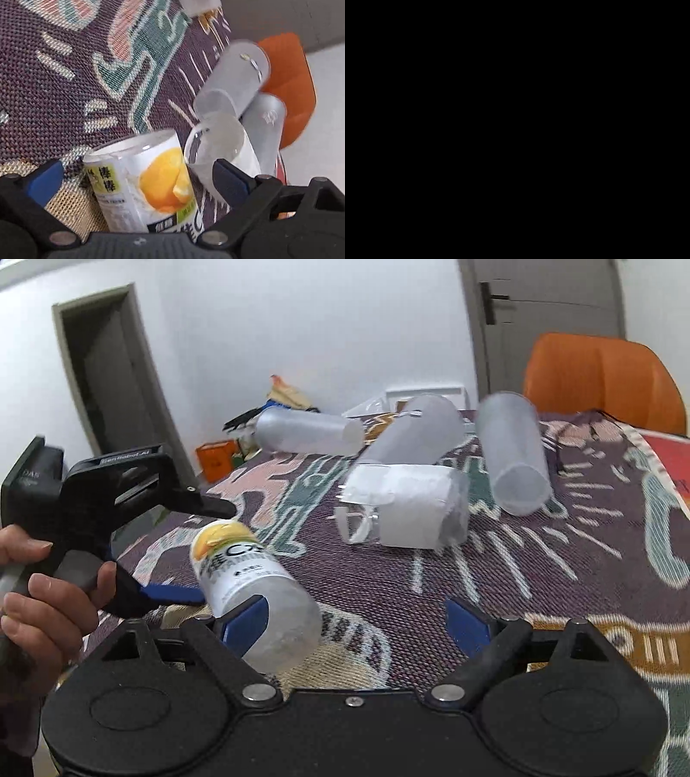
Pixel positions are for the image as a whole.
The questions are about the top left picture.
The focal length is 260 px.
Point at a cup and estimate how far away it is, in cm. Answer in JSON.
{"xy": [148, 181], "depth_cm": 13.2}
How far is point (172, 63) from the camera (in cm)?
28.8
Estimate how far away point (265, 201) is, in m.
0.08
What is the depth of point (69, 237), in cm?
6.0
